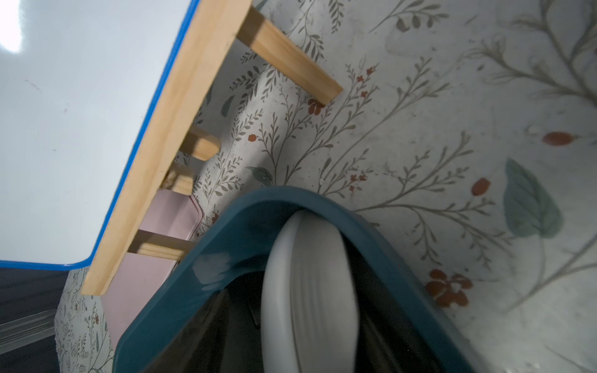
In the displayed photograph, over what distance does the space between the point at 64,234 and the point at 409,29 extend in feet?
0.765

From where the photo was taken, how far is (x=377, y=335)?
0.220 feet

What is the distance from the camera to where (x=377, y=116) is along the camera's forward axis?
0.127 metres

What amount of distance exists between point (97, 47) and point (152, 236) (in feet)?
0.427

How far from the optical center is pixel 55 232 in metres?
0.123

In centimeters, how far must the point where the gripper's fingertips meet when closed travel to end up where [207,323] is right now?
3.7

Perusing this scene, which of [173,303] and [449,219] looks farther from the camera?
[173,303]

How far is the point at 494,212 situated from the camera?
0.097 m

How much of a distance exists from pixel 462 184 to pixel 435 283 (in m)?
0.049

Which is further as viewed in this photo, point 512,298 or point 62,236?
point 62,236

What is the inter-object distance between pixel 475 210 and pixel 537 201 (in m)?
0.021

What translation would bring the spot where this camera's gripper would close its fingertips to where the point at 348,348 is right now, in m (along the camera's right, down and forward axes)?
(0.018, -0.001, -0.029)

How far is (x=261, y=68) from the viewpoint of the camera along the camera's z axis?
0.603ft

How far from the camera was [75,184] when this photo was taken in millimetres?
111

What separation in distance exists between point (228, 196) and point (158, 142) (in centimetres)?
10.6

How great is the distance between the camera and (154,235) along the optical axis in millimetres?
171

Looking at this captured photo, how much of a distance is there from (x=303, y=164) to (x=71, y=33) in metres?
0.127

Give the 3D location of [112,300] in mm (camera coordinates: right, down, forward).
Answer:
(-254, 158, 299)

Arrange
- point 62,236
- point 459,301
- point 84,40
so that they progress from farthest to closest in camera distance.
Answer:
1. point 62,236
2. point 459,301
3. point 84,40

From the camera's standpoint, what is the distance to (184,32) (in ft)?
0.283

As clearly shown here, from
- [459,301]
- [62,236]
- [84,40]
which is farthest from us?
[62,236]

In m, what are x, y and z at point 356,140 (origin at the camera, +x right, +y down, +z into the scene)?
(0.043, -0.025, 0.134)

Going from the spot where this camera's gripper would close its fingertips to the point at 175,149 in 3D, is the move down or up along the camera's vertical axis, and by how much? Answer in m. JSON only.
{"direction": "up", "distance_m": 0.065}

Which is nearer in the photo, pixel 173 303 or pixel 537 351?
pixel 537 351

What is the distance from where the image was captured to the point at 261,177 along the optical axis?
0.178 meters

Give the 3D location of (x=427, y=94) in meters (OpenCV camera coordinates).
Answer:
(0.075, -0.045, 0.114)

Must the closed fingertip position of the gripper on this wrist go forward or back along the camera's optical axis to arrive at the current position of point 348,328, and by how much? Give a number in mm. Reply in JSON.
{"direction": "back", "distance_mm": 26}
